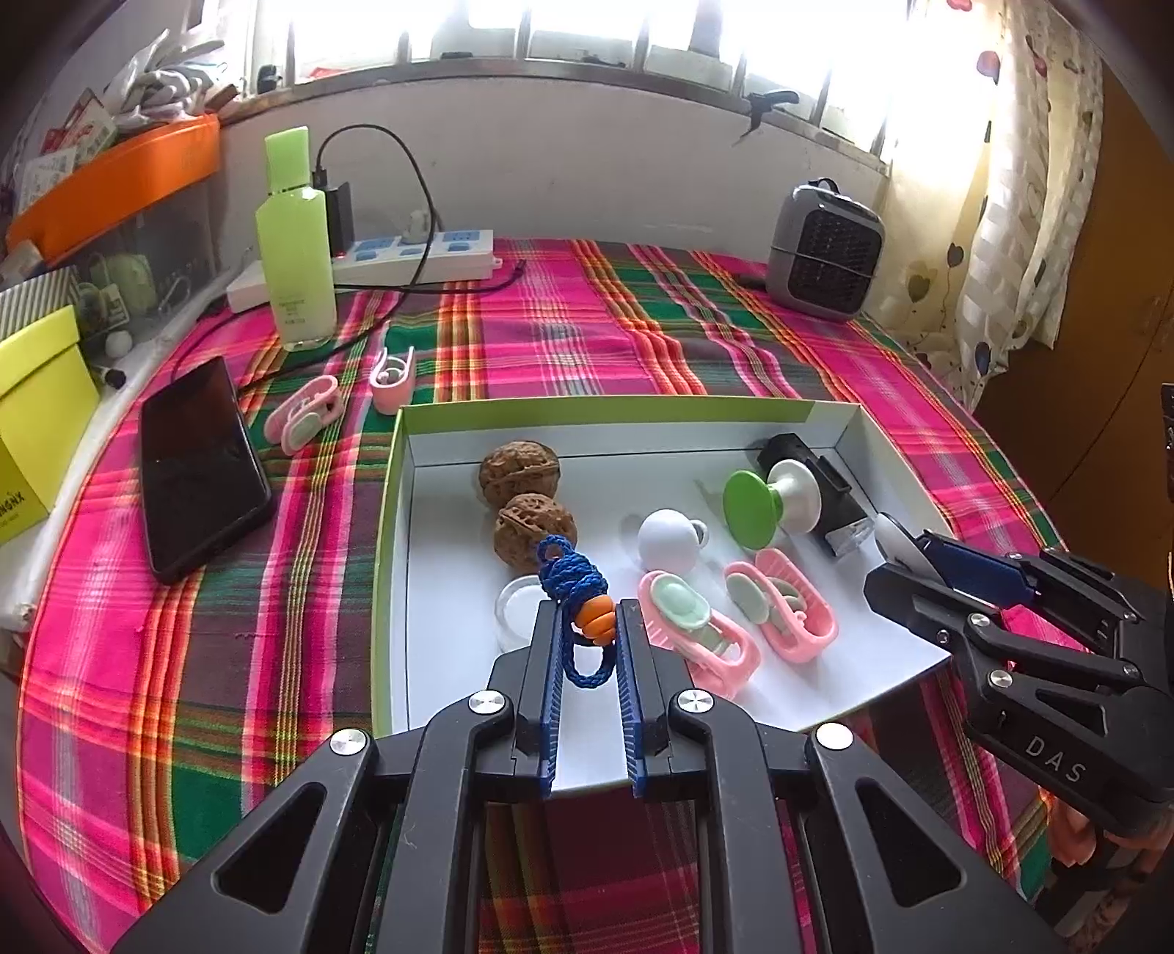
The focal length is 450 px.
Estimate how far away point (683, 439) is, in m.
0.216
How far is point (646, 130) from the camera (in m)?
0.416
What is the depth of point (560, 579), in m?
0.120
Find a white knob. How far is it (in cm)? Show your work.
Position in the image: (666, 540)
Endpoints: (637, 531), (699, 555)
Size in pixels = √((699 − 637)² + (555 − 531)²) = 66 px
True size ≈ 2.5 cm
Depth = focal length × true size ÷ size in pixels = 450 × 2.5 ÷ 66 = 17.0 cm
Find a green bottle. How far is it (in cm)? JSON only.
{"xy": [296, 243], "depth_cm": 20.5}
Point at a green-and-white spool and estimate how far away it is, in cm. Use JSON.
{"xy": [749, 507], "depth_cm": 17.8}
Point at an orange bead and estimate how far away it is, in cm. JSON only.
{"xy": [597, 621], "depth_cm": 11.5}
